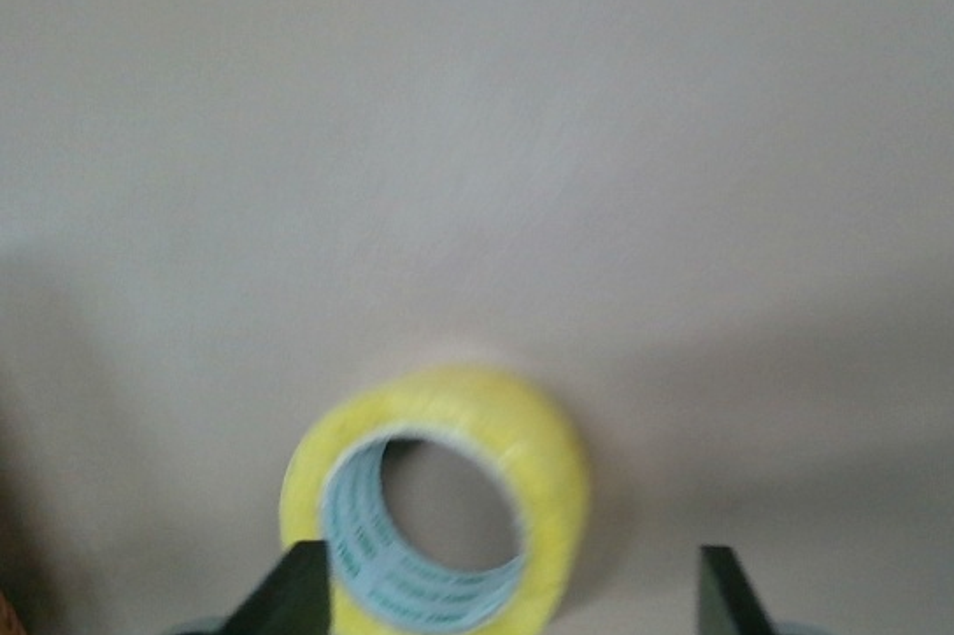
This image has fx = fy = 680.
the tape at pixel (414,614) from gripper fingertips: 0.128 meters.
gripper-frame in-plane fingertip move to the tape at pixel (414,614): 0.048 meters left and 0.069 meters down.
